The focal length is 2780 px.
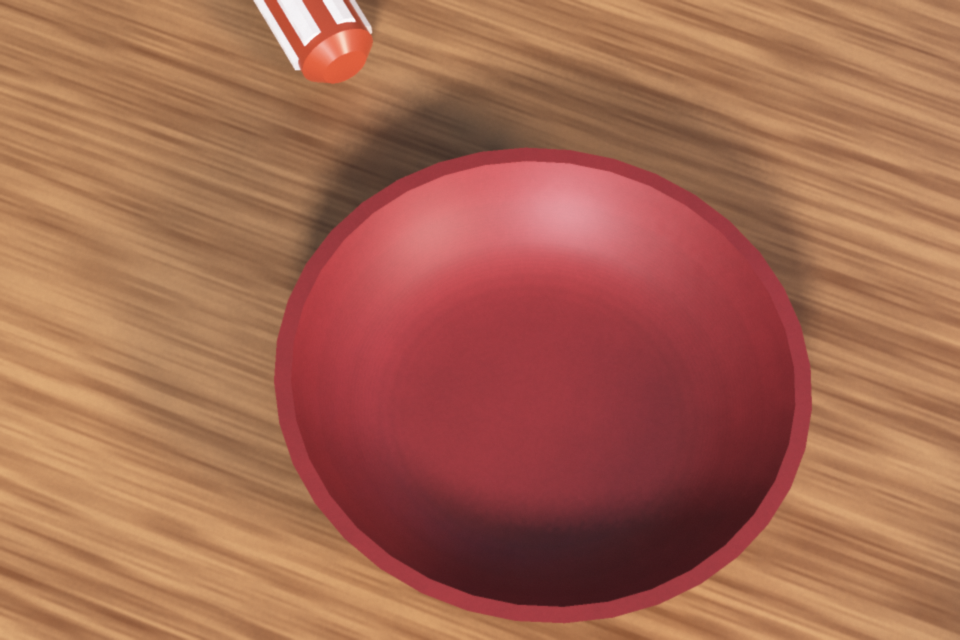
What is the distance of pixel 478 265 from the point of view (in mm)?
518

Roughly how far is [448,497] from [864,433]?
79mm

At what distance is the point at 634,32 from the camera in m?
0.554

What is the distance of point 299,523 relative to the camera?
1.630 feet

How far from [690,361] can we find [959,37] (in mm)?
98

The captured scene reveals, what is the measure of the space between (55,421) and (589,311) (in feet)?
0.329

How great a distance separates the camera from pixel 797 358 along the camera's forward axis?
497 mm

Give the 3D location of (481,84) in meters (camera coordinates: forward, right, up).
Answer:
(0.546, 0.000, 0.046)

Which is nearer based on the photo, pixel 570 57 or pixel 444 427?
pixel 444 427

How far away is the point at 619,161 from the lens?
51.5 centimetres

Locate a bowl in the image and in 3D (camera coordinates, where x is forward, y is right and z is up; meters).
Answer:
(543, 385), at (0.509, 0.012, -0.012)

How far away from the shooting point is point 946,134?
0.546 meters

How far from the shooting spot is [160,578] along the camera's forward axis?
1.608ft

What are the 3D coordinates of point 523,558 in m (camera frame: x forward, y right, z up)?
(0.491, 0.008, -0.042)

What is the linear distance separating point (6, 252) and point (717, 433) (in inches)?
5.40

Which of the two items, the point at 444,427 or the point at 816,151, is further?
the point at 816,151

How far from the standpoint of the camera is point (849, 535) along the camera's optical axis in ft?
1.647

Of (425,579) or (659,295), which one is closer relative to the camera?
(425,579)
